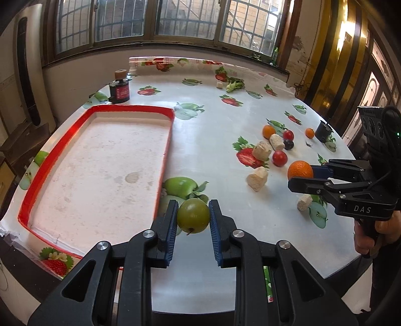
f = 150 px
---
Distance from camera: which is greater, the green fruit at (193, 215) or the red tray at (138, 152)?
red tray

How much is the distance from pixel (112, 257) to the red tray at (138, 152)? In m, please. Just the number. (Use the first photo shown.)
0.206

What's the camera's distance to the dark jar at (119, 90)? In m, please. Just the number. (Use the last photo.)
0.348

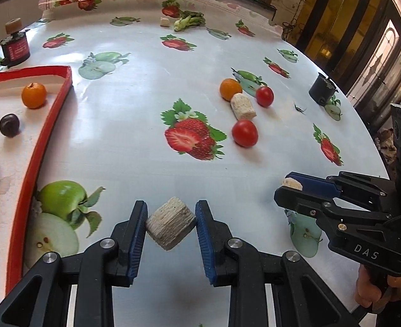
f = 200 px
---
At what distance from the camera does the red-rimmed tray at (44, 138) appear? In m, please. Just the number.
0.142

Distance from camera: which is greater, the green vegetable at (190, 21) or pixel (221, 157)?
green vegetable at (190, 21)

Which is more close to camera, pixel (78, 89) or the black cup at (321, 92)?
pixel (78, 89)

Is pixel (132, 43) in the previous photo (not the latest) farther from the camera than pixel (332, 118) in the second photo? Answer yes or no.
yes

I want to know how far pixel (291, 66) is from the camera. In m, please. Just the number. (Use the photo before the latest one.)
1.085

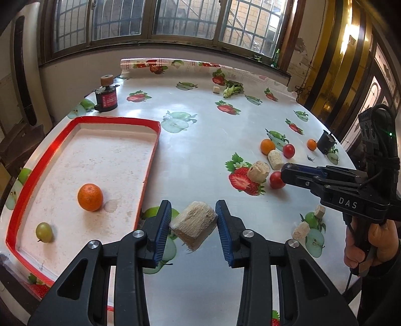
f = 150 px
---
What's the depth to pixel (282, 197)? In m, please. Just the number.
0.239

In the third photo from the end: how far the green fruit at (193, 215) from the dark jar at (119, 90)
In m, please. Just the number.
0.390

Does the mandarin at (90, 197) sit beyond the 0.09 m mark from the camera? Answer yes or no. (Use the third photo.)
yes

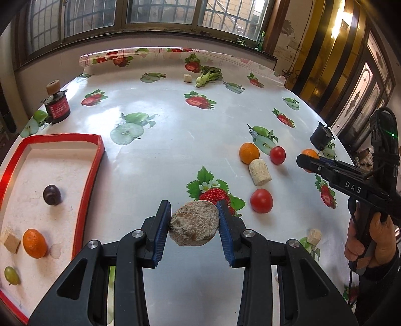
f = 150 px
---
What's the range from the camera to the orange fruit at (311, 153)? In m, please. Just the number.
0.173

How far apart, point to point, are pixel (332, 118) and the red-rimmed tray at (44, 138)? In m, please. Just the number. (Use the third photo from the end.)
0.551

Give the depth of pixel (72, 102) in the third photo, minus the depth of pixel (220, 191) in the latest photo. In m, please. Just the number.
1.101

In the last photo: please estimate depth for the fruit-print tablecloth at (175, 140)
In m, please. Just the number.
0.252

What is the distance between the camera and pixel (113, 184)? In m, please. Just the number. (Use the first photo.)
0.200

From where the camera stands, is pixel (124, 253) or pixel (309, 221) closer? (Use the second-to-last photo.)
pixel (124, 253)

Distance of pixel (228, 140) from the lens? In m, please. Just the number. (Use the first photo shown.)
0.311

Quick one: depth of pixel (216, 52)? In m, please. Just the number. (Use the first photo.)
1.102

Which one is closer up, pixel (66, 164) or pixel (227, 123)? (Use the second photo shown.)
pixel (66, 164)

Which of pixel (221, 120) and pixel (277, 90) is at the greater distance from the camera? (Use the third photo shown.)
pixel (277, 90)

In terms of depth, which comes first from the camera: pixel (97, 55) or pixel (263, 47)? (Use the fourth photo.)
pixel (97, 55)

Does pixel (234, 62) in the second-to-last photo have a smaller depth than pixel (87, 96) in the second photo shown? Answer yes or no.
no

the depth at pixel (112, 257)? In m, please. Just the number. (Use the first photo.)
0.061

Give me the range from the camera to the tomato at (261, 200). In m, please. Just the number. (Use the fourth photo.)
0.179

